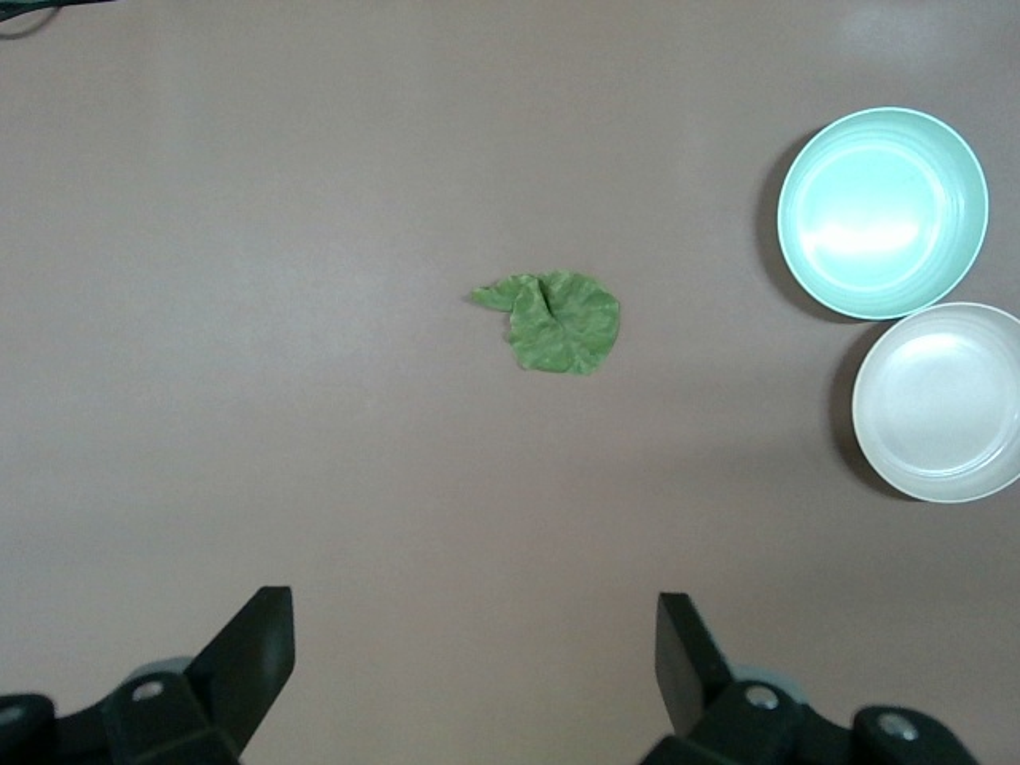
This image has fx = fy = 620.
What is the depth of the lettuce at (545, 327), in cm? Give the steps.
True span ≈ 9.9 cm
Opposite edges: (545, 273), (545, 372)
Span in the image = 372 - 273 = 99 px
Distance from the camera = focal length · true span / span in the image = 620 · 9.9 / 99 = 62.0 cm
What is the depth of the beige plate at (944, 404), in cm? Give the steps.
True span ≈ 19.6 cm
Opposite edges: (935, 306), (935, 502)
Span in the image = 502 - 306 = 196 px
Distance from the camera = focal length · true span / span in the image = 620 · 19.6 / 196 = 62.0 cm
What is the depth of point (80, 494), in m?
0.658
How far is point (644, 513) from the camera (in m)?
0.643
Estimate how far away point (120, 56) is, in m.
0.617
